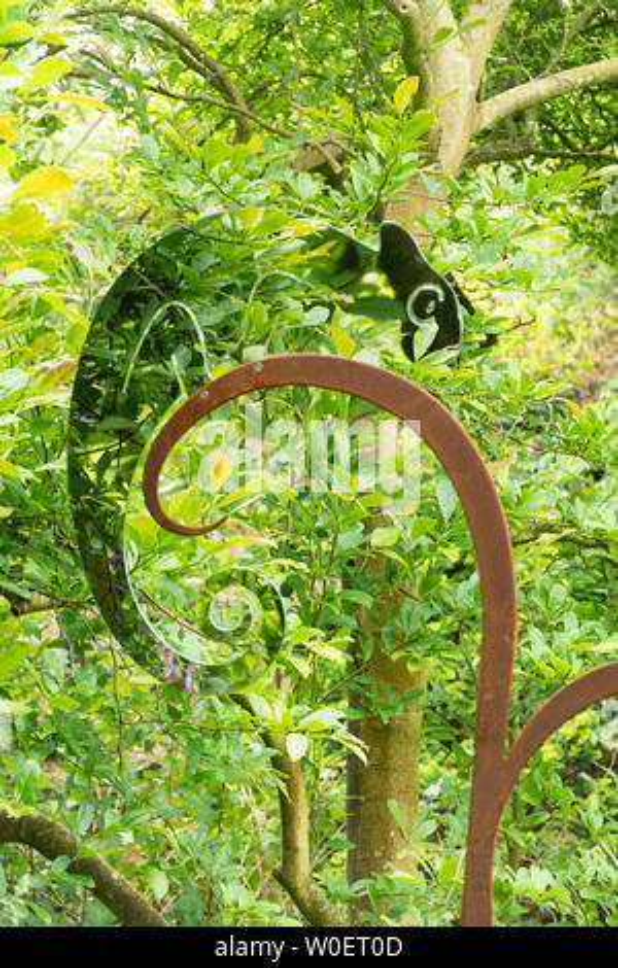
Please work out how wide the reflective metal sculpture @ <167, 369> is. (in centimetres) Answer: Probably around 48.7cm.
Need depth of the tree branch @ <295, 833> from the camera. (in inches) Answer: About 108.0in.
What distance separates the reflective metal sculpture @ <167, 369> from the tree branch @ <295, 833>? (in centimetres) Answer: Roughly 107.2cm.
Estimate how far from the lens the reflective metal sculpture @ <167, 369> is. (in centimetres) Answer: Its depth is about 197.9cm.
